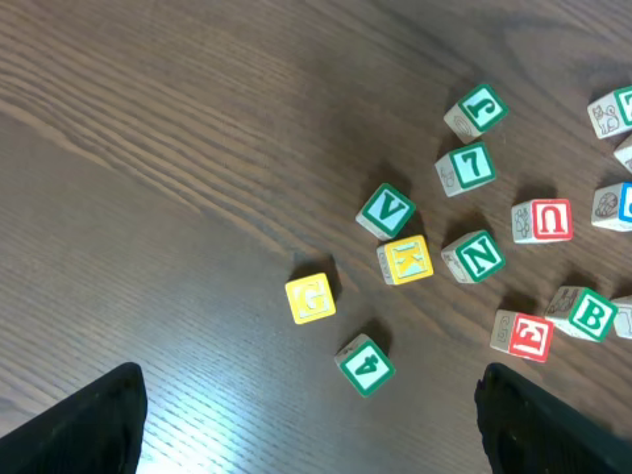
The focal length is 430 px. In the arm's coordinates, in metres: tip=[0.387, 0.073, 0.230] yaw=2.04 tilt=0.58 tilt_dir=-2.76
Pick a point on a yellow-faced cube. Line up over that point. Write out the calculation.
Yellow-faced cube: at (310, 291)
Going straight down, the gripper lands at: (287, 317)
Offset right in the picture ≈ 0.015 m
Offset up in the picture ≈ 0.020 m
Picture right, in the arm's axes = (cos(yaw), sin(yaw)) = (cos(2.04), sin(2.04)) = (-0.452, 0.892)
Picture up, in the arm's axes = (-sin(yaw), cos(yaw)) = (-0.892, -0.452)
Move = offset right × picture right + offset up × picture up = 0.015 × (-0.452, 0.892) + 0.020 × (-0.892, -0.452) = (-0.025, 0.004) m
New position = tip + move = (0.387, 0.073) + (-0.025, 0.004) = (0.362, 0.077) m
Distance to move = √((-0.025)² + 0.004²) = 0.025 m
Already lined up (within 0.02 m)? 0.025 ≥ 0.02, so no
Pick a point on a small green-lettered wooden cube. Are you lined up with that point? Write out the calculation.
Small green-lettered wooden cube: at (465, 166)
Going straight down, the gripper lands at: (287, 317)
Offset right in the picture ≈ 0.129 m
Offset up in the picture ≈ 0.113 m
Picture right, in the arm's axes = (cos(yaw), sin(yaw)) = (cos(2.04), sin(2.04)) = (-0.452, 0.892)
Picture up, in the arm's axes = (-sin(yaw), cos(yaw)) = (-0.892, -0.452)
Move = offset right × picture right + offset up × picture up = 0.129 × (-0.452, 0.892) + 0.113 × (-0.892, -0.452) = (-0.159, 0.064) m
New position = tip + move = (0.387, 0.073) + (-0.159, 0.064) = (0.228, 0.137) m
Distance to move = √((-0.159)² + 0.064²) = 0.171 m
Lined up (within 0.02 m)? 0.171 ≥ 0.02, so no
